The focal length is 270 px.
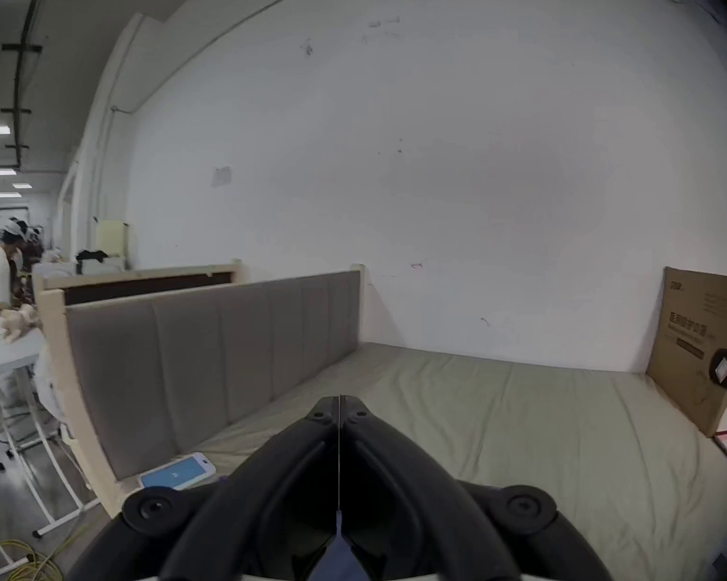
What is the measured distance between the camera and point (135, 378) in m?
0.353

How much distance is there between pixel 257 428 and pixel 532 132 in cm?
149.7

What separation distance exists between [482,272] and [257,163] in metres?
1.452

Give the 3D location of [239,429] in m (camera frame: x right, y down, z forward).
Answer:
(-0.303, 0.353, 0.566)

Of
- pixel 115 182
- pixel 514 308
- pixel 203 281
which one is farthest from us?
pixel 115 182

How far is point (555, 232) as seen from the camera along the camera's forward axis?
944mm

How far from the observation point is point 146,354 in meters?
0.378

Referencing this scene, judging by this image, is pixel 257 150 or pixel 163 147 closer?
pixel 257 150

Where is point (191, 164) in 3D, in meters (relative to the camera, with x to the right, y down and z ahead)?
(-1.425, -1.072, 1.781)

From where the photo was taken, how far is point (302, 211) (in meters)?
1.407

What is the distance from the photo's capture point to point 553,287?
97.5 cm

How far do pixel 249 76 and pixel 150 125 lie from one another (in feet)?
6.202

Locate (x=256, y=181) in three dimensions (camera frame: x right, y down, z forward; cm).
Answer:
(-66.5, -69.3, 151.4)

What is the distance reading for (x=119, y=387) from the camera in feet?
1.047

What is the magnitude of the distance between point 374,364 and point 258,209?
1.161m

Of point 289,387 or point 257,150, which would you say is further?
point 257,150

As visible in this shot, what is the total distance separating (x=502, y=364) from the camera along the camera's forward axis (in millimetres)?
1037

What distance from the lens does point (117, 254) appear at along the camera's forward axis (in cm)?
232.3

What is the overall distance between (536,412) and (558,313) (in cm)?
52.5

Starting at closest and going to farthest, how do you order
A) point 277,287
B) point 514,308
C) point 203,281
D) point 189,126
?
point 277,287 → point 514,308 → point 203,281 → point 189,126

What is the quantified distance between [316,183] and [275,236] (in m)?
0.399

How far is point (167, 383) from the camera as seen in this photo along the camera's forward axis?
418 millimetres

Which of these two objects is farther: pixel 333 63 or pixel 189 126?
pixel 189 126
